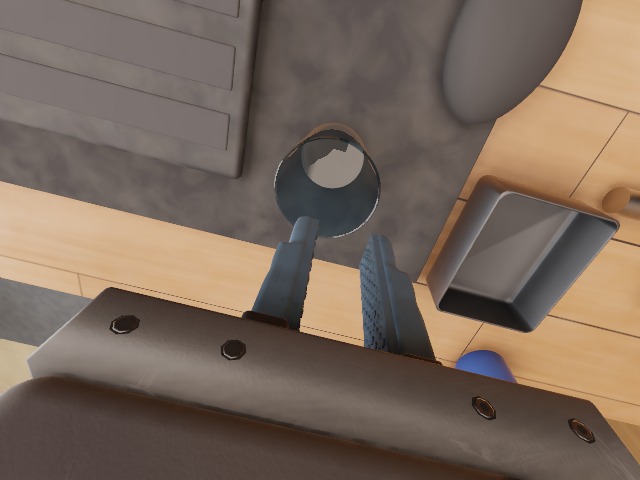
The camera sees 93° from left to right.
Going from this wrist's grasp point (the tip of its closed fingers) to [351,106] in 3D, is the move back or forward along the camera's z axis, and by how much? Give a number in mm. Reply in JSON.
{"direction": "forward", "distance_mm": 136}

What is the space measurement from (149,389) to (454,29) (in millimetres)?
300

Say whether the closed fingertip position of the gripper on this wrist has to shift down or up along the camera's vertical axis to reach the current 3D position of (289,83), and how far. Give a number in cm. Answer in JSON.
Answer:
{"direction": "up", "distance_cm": 14.8}

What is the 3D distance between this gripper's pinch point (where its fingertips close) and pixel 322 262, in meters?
0.238

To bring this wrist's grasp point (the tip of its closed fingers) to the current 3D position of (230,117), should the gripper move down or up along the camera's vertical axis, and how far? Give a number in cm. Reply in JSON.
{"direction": "up", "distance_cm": 11.7}

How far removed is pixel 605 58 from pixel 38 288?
2.053 metres

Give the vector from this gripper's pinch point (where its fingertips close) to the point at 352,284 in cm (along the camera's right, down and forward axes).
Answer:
(3.3, 5.8, 24.9)

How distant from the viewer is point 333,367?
5.9 centimetres

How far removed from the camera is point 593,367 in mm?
438

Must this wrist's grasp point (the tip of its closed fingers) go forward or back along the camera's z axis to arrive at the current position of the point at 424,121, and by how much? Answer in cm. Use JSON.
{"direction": "forward", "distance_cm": 13.7}

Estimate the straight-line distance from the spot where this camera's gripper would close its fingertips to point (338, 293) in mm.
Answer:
268

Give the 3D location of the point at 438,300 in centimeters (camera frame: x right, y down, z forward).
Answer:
(13.2, 6.7, 33.6)

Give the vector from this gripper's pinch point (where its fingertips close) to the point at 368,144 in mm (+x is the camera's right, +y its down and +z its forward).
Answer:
(39, -98, 151)

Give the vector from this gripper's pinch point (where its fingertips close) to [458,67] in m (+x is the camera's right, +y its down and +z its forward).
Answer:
(0.102, -0.142, 0.093)

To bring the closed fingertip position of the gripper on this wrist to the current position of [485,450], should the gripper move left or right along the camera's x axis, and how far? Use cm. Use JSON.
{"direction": "right", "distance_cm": 1.9}

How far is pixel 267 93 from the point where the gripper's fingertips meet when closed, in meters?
0.205

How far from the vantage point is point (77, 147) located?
328 mm

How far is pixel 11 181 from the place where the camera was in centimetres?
35.4

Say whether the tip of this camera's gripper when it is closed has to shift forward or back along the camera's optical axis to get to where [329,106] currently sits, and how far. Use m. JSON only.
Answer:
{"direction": "forward", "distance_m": 0.137}

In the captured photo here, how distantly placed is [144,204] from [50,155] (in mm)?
108
